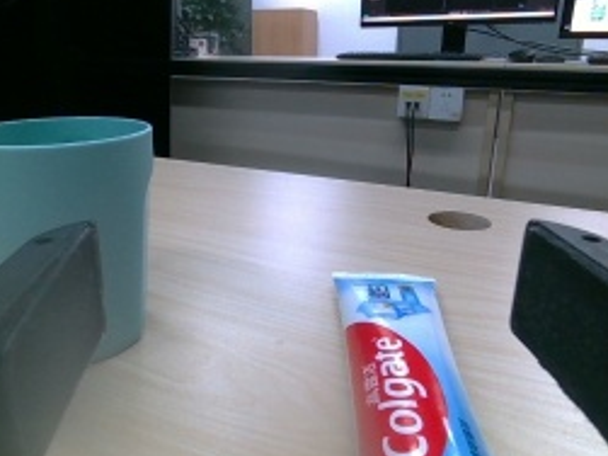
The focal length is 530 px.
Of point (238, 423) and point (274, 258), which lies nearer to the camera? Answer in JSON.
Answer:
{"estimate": "point (238, 423)"}
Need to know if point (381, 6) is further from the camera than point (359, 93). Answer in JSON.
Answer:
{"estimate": true}
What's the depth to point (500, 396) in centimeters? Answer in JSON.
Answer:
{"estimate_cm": 22.3}
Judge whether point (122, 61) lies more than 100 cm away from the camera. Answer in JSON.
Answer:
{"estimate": true}
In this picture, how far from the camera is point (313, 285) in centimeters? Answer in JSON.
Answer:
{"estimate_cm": 31.9}
